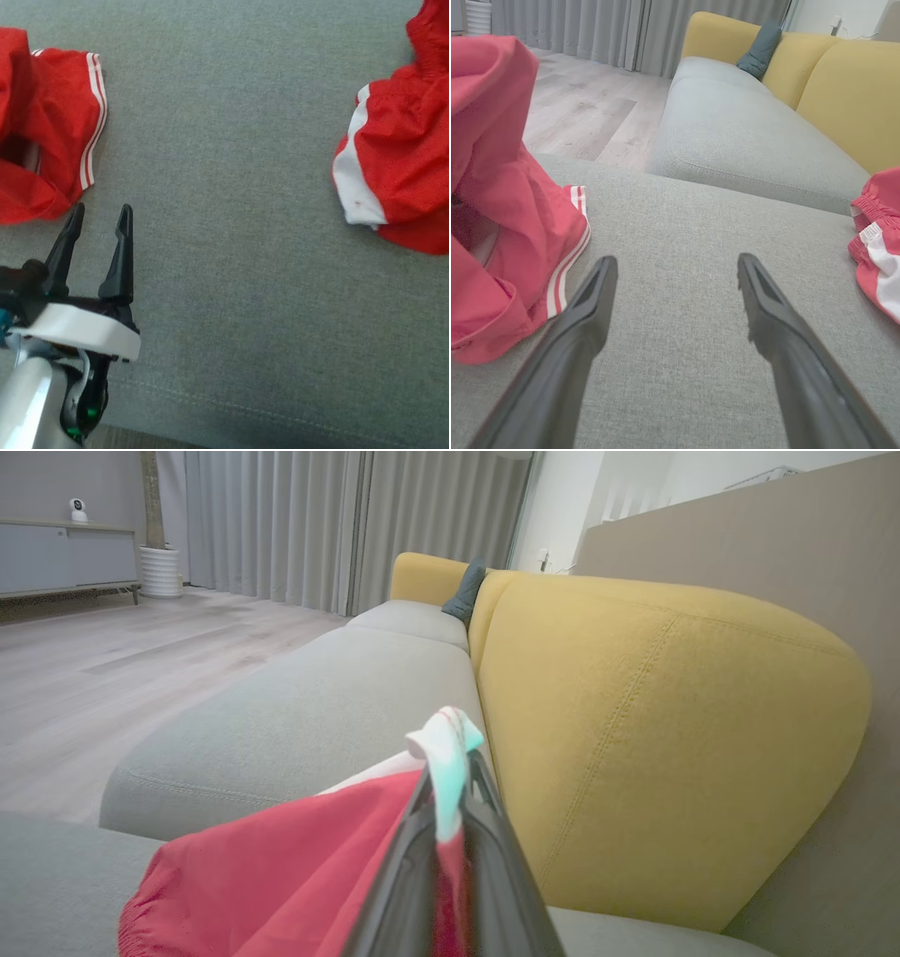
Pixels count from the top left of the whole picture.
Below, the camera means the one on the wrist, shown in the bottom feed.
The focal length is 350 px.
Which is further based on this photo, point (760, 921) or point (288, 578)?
point (288, 578)

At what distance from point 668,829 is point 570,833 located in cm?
10.2

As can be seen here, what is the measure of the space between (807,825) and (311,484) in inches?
150.52

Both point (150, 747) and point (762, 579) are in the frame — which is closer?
point (150, 747)

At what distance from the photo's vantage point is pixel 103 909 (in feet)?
0.789

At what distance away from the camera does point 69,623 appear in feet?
5.887

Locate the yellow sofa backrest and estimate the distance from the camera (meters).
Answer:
[633, 717], 0.340 meters

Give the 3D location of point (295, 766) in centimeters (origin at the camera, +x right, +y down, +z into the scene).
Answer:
(-21.5, 4.7, 47.7)

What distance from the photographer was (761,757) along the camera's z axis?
33.4cm

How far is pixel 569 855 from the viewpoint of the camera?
0.413 metres

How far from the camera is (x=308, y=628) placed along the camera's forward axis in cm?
264.3

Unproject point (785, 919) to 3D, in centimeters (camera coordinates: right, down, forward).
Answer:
(41.4, 23.1, 40.5)

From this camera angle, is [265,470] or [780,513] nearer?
[780,513]

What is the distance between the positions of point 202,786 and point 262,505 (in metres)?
3.645

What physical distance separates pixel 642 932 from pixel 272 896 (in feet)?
1.172

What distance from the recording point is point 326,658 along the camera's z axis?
892 millimetres

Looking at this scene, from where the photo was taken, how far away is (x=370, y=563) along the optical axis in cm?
326.7

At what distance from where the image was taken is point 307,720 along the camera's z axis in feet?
1.878
